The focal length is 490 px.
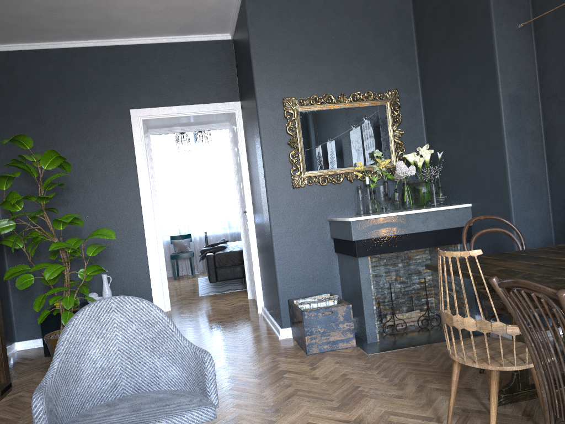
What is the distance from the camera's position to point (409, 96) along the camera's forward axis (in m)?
4.37

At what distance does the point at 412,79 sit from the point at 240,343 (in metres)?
2.77

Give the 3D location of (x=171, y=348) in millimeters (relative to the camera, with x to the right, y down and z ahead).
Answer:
(-465, 538, 2046)

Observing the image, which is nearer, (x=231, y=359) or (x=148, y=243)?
(x=231, y=359)

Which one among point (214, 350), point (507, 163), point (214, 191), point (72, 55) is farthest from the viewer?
point (214, 191)

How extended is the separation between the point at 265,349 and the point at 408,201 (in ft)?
5.47

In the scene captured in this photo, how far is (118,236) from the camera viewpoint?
5023 mm

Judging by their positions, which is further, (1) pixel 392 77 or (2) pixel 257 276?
(2) pixel 257 276

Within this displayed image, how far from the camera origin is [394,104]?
4.31m

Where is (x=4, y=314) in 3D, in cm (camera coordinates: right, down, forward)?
(-265, 90, 466)

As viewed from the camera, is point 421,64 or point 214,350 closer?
point 214,350

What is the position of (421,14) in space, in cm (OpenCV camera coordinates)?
(120, -177, 422)

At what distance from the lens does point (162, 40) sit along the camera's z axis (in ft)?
16.7

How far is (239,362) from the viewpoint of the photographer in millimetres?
3636

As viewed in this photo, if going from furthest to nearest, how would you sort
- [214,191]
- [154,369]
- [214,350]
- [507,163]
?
[214,191]
[214,350]
[507,163]
[154,369]

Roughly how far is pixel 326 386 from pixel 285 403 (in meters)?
0.32

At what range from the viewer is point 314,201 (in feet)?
13.9

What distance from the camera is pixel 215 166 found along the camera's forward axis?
9711 mm

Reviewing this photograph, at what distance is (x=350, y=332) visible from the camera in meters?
3.67

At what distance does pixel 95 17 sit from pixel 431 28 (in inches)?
116

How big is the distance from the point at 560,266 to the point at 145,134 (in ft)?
16.2

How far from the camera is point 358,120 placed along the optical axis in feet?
14.0

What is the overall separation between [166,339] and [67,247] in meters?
2.25
